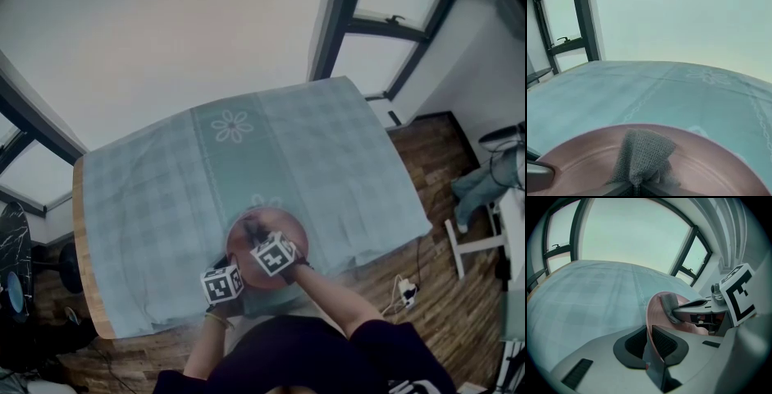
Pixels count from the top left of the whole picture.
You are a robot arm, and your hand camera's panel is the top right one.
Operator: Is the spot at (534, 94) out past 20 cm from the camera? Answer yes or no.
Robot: Yes.
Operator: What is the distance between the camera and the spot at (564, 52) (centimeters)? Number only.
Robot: 132.0
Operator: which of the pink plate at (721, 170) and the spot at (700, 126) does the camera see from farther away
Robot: spot at (700, 126)
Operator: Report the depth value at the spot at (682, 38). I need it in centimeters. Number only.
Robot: 77.2
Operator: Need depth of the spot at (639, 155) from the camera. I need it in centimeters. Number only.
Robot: 9.8
